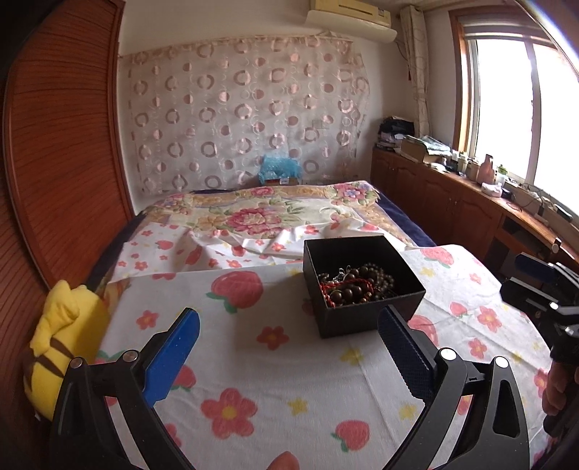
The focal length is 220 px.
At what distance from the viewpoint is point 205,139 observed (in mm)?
1715

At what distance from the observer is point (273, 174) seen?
194.8 cm

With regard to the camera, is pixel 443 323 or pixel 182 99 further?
pixel 182 99

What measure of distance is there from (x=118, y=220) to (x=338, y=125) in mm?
1922

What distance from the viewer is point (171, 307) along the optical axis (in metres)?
0.27

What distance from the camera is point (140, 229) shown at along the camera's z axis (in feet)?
2.90

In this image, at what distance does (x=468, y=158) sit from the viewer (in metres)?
1.26

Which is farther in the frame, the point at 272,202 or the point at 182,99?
the point at 182,99

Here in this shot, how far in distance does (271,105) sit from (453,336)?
2.03m

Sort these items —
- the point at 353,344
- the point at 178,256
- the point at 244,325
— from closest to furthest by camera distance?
the point at 353,344 → the point at 244,325 → the point at 178,256

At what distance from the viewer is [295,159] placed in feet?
6.56

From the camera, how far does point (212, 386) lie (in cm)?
18.7

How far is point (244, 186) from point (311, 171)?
65.2 centimetres

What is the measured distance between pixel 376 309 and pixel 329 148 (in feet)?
6.64

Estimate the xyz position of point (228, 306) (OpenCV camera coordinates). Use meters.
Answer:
(-0.081, 0.081, 0.282)

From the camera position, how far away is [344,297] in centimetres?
26.4

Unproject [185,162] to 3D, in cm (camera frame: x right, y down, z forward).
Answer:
(-94.8, -76.9, 178.2)

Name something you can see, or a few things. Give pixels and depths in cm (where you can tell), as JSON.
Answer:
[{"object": "black open box", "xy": [362, 322], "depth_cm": 23.2}, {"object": "floral blanket", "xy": [261, 213], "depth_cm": 115.1}, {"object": "strawberry-and-flower cloth", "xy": [253, 380], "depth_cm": 19.7}, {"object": "yellow plush toy", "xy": [62, 344]}, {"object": "wooden wardrobe", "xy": [62, 163]}]
